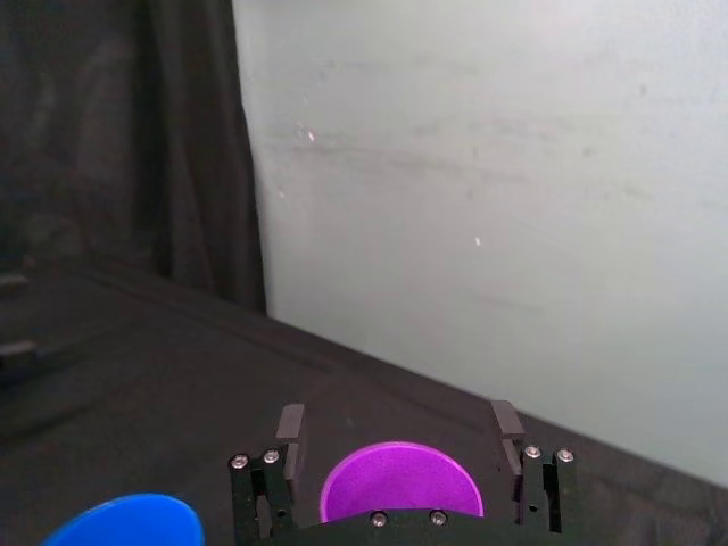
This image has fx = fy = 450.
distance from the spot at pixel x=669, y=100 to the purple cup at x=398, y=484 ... 19.6 in
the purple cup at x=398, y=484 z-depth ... 9.0 in
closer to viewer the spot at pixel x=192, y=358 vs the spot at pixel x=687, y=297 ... the spot at pixel x=192, y=358
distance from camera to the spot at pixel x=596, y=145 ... 20.9 in
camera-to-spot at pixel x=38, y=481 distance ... 12.0 in
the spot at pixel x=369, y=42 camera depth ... 26.0 in
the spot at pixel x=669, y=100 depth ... 18.9 in
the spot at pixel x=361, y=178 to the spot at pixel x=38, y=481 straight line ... 22.7 in
